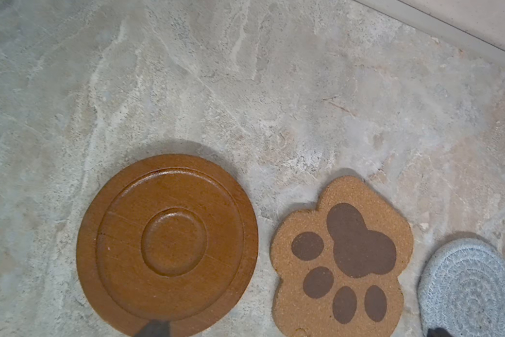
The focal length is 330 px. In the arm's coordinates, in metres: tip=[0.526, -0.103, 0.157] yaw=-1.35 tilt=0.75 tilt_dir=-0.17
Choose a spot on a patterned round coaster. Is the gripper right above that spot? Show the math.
Patterned round coaster: pixel (467, 290)
Spot straight below the gripper: (234, 266)
Gap right in the picture: about 0.201 m
Gap up in the picture: about -0.029 m
Picture right, in the arm's axes = (cos(yaw), sin(yaw)) = (cos(-1.35), sin(-1.35)) = (0.219, -0.976)
Picture up, in the arm's axes = (-sin(yaw), cos(yaw)) = (0.976, 0.219)
Move = gap right * picture right + gap up * picture up = 0.201 * (0.219, -0.976) + (-0.029) * (0.976, 0.219) = (0.016, -0.203) m
Target = tip + move = (0.526, -0.103) + (0.016, -0.203) = (0.542, -0.306) m
Distance to move = sqrt(0.016^2 + (-0.203)^2) = 0.204 m
Lined up (within 0.02 m)? 0.204 >= 0.02, so no
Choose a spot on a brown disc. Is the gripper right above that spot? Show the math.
Brown disc: pixel (169, 229)
Spot straight below the gripper: (234, 266)
Gap right in the picture: about -0.043 m
Gap up in the picture: about 0.023 m
Picture right, in the arm's axes = (cos(yaw), sin(yaw)) = (cos(-1.35), sin(-1.35)) = (0.219, -0.976)
Picture up, in the arm's axes = (-sin(yaw), cos(yaw)) = (0.976, 0.219)
Move = gap right * picture right + gap up * picture up = -0.043 * (0.219, -0.976) + 0.023 * (0.976, 0.219) = (0.013, 0.047) m
Target = tip + move = (0.526, -0.103) + (0.013, 0.047) = (0.539, -0.056) m
Distance to move = sqrt(0.013^2 + 0.047^2) = 0.049 m
Lined up (within 0.02 m)? 0.049 >= 0.02, so no
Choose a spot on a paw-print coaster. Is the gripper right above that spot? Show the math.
Paw-print coaster: pixel (341, 247)
Spot straight below the gripper: (234, 266)
Gap right in the picture: about 0.081 m
Gap up in the picture: about 0.009 m
Picture right, in the arm's axes = (cos(yaw), sin(yaw)) = (cos(-1.35), sin(-1.35)) = (0.219, -0.976)
Picture up, in the arm's axes = (-sin(yaw), cos(yaw)) = (0.976, 0.219)
Move = gap right * picture right + gap up * picture up = 0.081 * (0.219, -0.976) + 0.009 * (0.976, 0.219) = (0.027, -0.077) m
Target = tip + move = (0.526, -0.103) + (0.027, -0.077) = (0.553, -0.180) m
Distance to move = sqrt(0.027^2 + (-0.077)^2) = 0.082 m
Lined up (within 0.02 m)? 0.082 >= 0.02, so no
